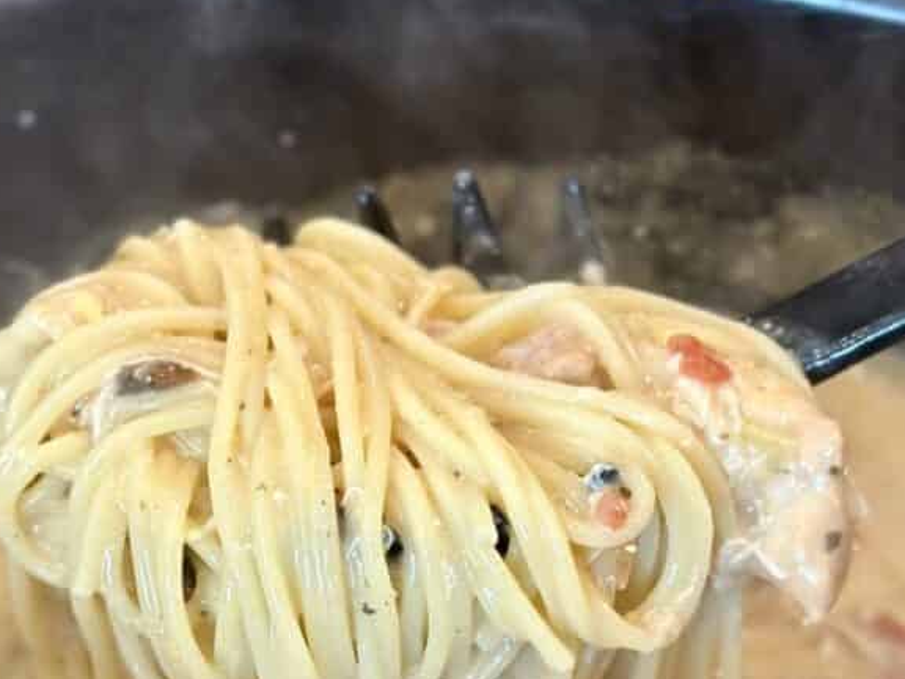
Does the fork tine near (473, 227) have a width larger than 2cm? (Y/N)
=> N
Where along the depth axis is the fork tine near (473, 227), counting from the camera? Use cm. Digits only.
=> 47
